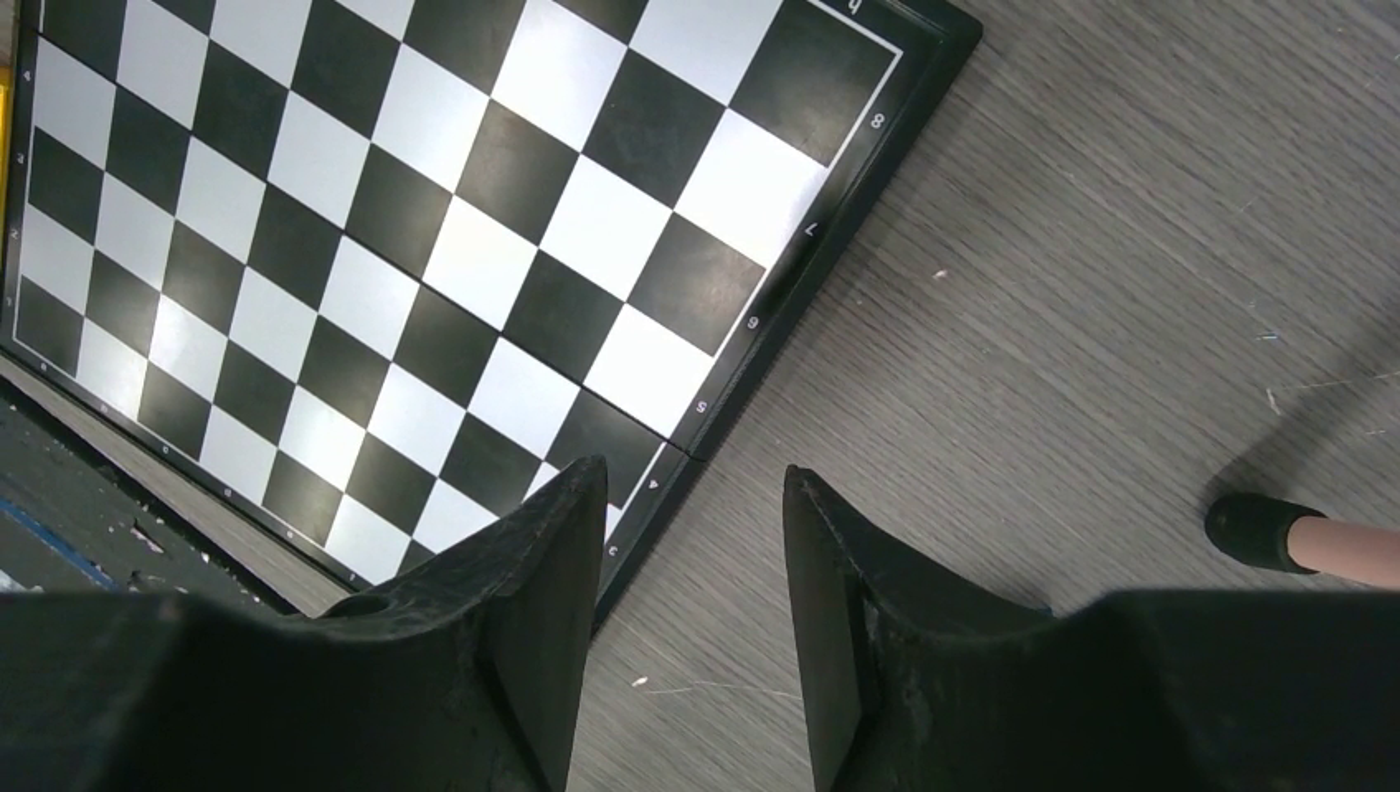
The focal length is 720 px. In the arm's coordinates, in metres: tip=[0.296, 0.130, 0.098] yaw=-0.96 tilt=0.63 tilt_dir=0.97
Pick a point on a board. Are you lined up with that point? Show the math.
Board: pixel (425, 240)
Spot straight below the gripper: (754, 384)
Error right in the picture ≈ -0.108 m
Error up in the picture ≈ 0.041 m
Picture right, in the arm's axes = (cos(yaw), sin(yaw)) = (cos(-0.96), sin(-0.96)) = (0.574, -0.819)
Picture up, in the arm's axes = (-sin(yaw), cos(yaw)) = (0.819, 0.574)
Move = error right * picture right + error up * picture up = -0.108 * (0.574, -0.819) + 0.041 * (0.819, 0.574) = (-0.028, 0.112) m
Goal = tip + move = (0.296, 0.130) + (-0.028, 0.112) = (0.268, 0.242) m
Length of the move = sqrt((-0.028)^2 + 0.112^2) = 0.115 m
Lined up (within 0.02 m)? 0.115 >= 0.02, so no
